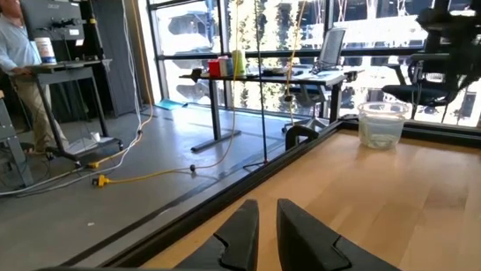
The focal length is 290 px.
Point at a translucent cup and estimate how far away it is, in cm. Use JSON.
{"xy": [381, 115], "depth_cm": 60.4}
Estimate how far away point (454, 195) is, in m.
0.444
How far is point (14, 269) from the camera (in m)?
1.531
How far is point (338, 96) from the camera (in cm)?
227.1
